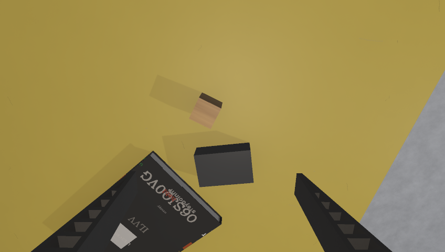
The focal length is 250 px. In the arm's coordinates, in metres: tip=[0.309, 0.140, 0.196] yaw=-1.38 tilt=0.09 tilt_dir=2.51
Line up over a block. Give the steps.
Block: pixel (224, 164)
Going straight down, the gripper lands at: (225, 115)
Error right in the image ≈ 0.001 m
Error up in the image ≈ -0.052 m
Image right, in the arm's axes = (cos(yaw), sin(yaw)) = (cos(-1.38), sin(-1.38)) = (0.190, -0.982)
Image up, in the arm's axes = (-sin(yaw), cos(yaw)) = (0.982, 0.190)
Move = error right × image right + error up × image up = 0.001 × (0.190, -0.982) + (-0.052) × (0.982, 0.190) = (-0.051, -0.011) m
New position = tip + move = (0.309, 0.140) + (-0.051, -0.011) = (0.258, 0.129) m
Distance to move = √((-0.051)² + (-0.011)²) = 0.052 m
Lined up before the move (within 0.02 m)? 0.052 ≥ 0.02, so no
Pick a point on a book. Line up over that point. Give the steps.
Book: pixel (162, 213)
Going straight down, the gripper lands at: (225, 115)
Error right in the image ≈ -0.078 m
Error up in the image ≈ -0.131 m
Image right, in the arm's axes = (cos(yaw), sin(yaw)) = (cos(-1.38), sin(-1.38)) = (0.190, -0.982)
Image up, in the arm's axes = (-sin(yaw), cos(yaw)) = (0.982, 0.190)
Move = error right × image right + error up × image up = -0.078 × (0.190, -0.982) + (-0.131) × (0.982, 0.190) = (-0.143, 0.052) m
New position = tip + move = (0.309, 0.140) + (-0.143, 0.052) = (0.166, 0.192) m
Distance to move = √((-0.143)² + 0.052²) = 0.152 m
Lined up before the move (within 0.02 m)? 0.152 ≥ 0.02, so no
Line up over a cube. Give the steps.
Cube: pixel (205, 111)
Going straight down, the gripper lands at: (225, 115)
Error right in the image ≈ -0.020 m
Error up in the image ≈ 0.013 m
Image right, in the arm's axes = (cos(yaw), sin(yaw)) = (cos(-1.38), sin(-1.38)) = (0.190, -0.982)
Image up, in the arm's axes = (-sin(yaw), cos(yaw)) = (0.982, 0.190)
Move = error right × image right + error up × image up = -0.020 × (0.190, -0.982) + 0.013 × (0.982, 0.190) = (0.009, 0.022) m
New position = tip + move = (0.309, 0.140) + (0.009, 0.022) = (0.318, 0.162) m
Distance to move = √(0.009² + 0.022²) = 0.024 m
Lined up before the move (within 0.02 m)? 0.024 ≥ 0.02, so no
